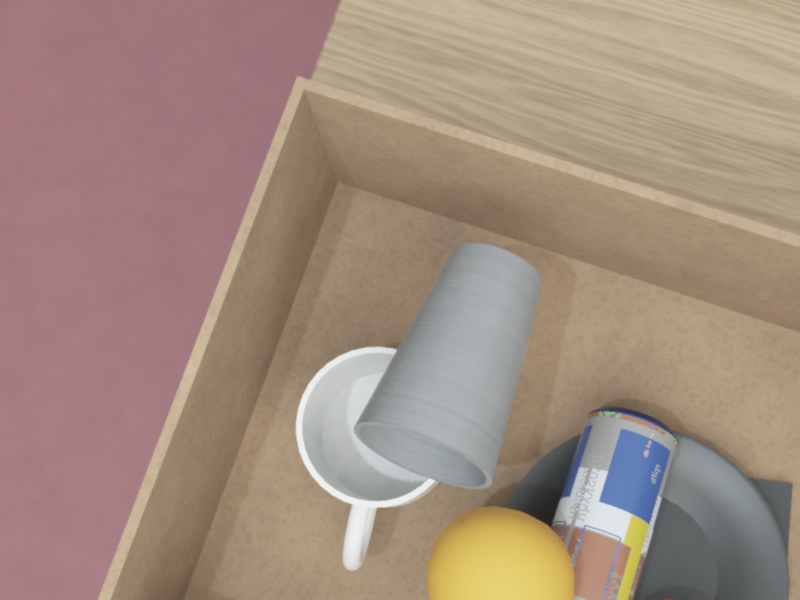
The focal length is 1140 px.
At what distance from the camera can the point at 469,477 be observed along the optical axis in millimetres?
581

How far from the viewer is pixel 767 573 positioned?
2.124ft

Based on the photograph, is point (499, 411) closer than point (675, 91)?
Yes

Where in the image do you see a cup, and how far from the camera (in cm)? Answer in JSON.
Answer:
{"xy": [456, 370], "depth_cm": 54.6}

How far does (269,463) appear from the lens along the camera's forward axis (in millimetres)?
704

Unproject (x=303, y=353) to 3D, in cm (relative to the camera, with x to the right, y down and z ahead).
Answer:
(-6.1, 3.4, 71.5)

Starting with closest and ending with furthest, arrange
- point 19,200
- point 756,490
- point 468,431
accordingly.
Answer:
1. point 468,431
2. point 756,490
3. point 19,200

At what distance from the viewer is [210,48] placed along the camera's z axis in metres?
1.666

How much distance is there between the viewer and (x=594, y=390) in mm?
702

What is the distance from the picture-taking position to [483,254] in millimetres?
579

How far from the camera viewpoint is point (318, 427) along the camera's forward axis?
68.1 cm

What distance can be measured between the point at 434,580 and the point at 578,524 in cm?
9.4

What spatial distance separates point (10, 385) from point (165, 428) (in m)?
1.136

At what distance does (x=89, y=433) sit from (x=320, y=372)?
1.045 m

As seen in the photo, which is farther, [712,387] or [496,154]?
[712,387]

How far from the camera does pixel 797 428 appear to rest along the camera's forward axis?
692 millimetres

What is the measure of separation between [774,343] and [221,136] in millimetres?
1091

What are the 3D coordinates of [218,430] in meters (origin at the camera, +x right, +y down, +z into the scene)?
(-0.101, 0.073, 0.634)
